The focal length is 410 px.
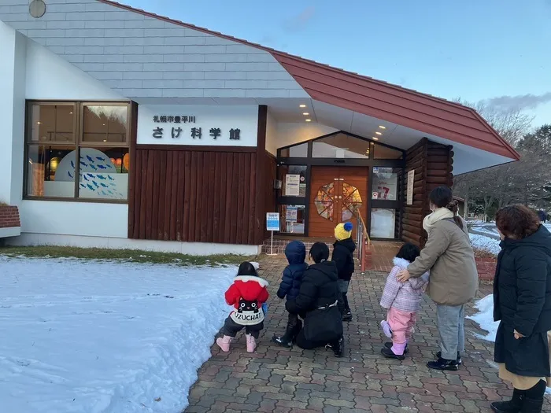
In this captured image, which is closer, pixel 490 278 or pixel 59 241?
pixel 490 278

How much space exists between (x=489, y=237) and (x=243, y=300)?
52.2ft

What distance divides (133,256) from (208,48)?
4.97 metres

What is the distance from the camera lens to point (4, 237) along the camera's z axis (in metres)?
10.3

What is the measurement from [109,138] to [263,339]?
25.6 feet

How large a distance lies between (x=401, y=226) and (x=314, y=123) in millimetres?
3823

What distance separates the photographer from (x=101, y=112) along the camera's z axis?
10.5 meters

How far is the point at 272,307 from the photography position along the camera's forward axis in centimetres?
597

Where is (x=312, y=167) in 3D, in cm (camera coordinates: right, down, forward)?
(109, -117, 1223)

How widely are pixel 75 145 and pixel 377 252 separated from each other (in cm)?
823

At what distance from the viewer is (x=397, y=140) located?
1056 cm

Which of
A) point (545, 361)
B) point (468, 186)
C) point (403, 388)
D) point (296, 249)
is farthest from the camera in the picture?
point (468, 186)

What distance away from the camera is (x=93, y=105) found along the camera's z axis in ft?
34.5

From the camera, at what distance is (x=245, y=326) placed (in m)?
4.27

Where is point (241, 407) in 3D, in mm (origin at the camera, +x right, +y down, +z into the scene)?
(-271, 1591, 3258)

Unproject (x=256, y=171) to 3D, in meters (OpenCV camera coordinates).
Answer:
(-0.46, -0.83, 9.83)

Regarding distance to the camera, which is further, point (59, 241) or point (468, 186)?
point (468, 186)

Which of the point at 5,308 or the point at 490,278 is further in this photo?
the point at 490,278

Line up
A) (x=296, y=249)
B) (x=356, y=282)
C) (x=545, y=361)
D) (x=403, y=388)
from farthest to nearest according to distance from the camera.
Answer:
(x=356, y=282) → (x=296, y=249) → (x=403, y=388) → (x=545, y=361)

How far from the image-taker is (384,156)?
39.0 feet

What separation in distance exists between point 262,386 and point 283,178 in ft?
29.7

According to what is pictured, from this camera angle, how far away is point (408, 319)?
4191mm

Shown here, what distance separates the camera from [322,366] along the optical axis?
4094 mm
